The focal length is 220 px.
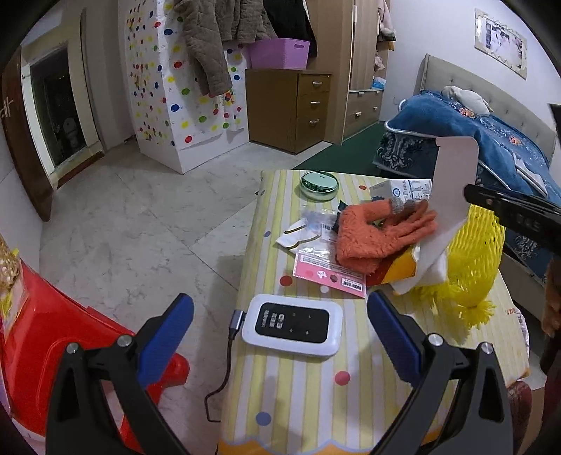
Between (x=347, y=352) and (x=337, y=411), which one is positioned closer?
(x=337, y=411)

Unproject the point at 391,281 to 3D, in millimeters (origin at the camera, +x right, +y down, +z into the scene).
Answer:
(123, 50, 213)

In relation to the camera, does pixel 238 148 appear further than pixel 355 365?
Yes

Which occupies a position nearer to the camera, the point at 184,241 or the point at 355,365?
the point at 355,365

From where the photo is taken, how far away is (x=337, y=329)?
7.55 inches

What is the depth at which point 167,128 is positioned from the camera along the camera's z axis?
41.96 inches

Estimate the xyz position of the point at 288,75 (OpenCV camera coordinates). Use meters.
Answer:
(0.049, -0.977, 1.039)

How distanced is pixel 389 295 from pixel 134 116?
1985 mm

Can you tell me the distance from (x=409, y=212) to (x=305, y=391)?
0.797 ft

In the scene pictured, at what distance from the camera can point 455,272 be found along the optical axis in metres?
0.20

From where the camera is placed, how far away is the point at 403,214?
0.25 m

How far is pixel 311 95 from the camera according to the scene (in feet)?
3.89

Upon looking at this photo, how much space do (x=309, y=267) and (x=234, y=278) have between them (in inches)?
22.57

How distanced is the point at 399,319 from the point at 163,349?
10.1cm

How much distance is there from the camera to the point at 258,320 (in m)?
0.20

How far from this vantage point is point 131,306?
65.2 cm

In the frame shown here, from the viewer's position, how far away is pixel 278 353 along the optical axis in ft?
0.64

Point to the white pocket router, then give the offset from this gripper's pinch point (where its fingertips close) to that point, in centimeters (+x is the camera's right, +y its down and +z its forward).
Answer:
(292,323), offset (1.3, 5.1, 6.9)
